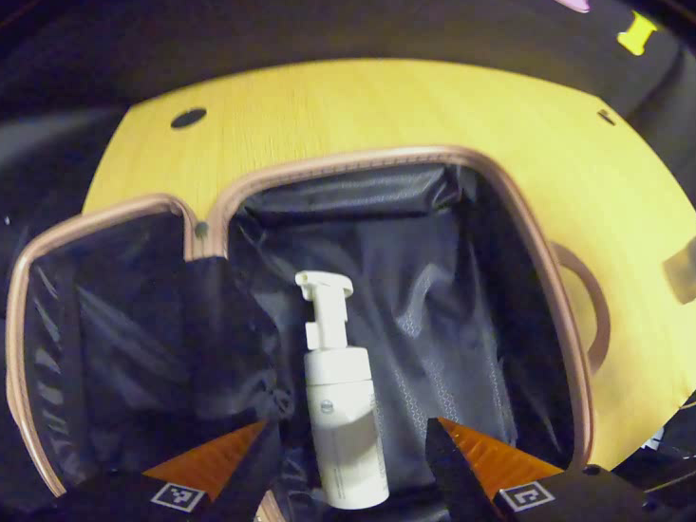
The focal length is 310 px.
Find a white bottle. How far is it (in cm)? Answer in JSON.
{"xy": [342, 425], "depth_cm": 15.7}
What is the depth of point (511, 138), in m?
0.330
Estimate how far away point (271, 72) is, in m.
0.338
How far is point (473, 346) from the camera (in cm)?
22.5
